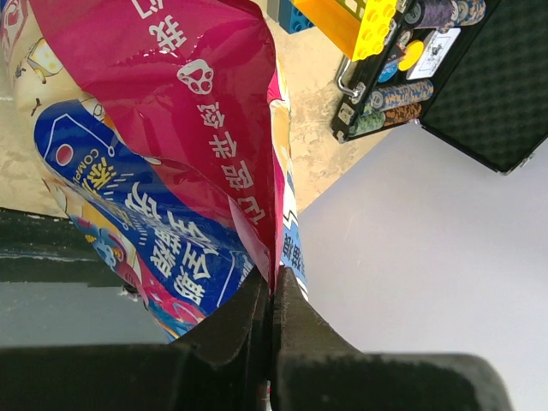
> dist the surface at 29,241 to the surface at 9,190? Answer in a sentence.
In the real scene, the surface at 29,241 and the surface at 9,190 are separated by 9 cm, point to point.
> closest to cam between the surface at 29,241 and the surface at 9,190? Answer in a sentence.
Between the surface at 29,241 and the surface at 9,190, the one closer to the camera is the surface at 9,190.
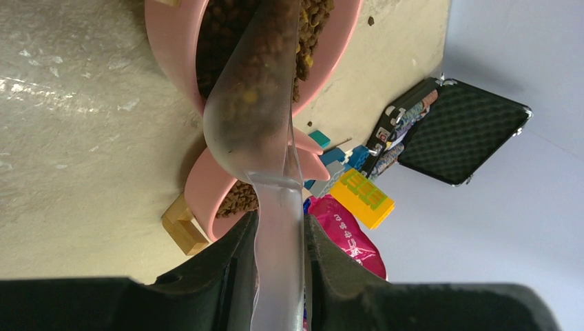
> dist the surface at 497,196 to the surface at 99,61? Answer in a sentence.
In the real scene, the surface at 497,196 and the surface at 99,61 are separated by 100 cm, point to point.
> closest to cam between the surface at 497,196 and the surface at 380,46? Answer in a sentence.
Between the surface at 497,196 and the surface at 380,46, the one closer to the camera is the surface at 380,46.
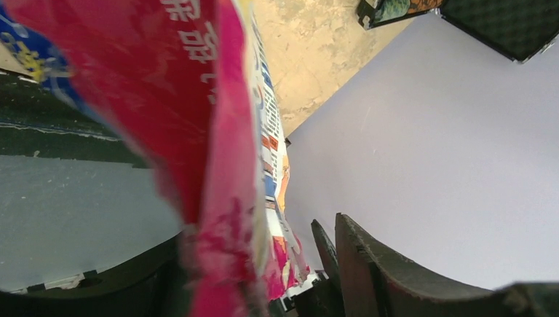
> dist the surface at 444,299 to the surface at 351,240? Answer in a sentence.
In the real scene, the surface at 444,299 and the surface at 351,240 are separated by 6 cm, point to point.
> closest to cam between the surface at 394,21 and the surface at 393,292? Answer in a sentence.
Between the surface at 394,21 and the surface at 393,292, the one closer to the camera is the surface at 393,292.
